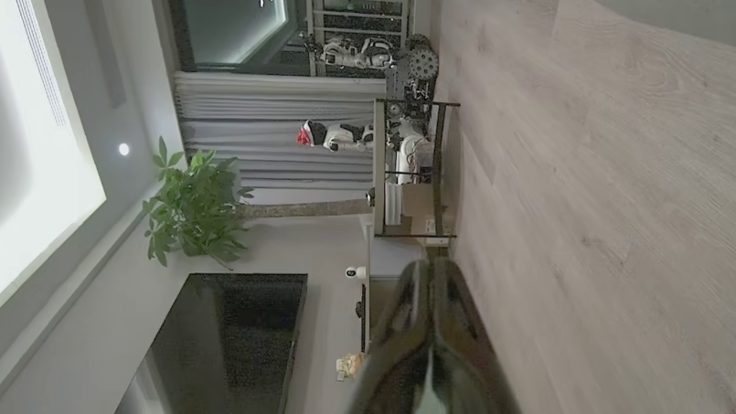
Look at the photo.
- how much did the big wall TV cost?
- Can't tell the price of the TV from a photo.
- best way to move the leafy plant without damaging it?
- support the base, avoid the leaves
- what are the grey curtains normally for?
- They block light and give privacy at a window.
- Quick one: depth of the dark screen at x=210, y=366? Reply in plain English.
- From where the picture was taken, the dark screen at x=210, y=366 is about 2.40 m away.
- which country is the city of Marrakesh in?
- Morocco
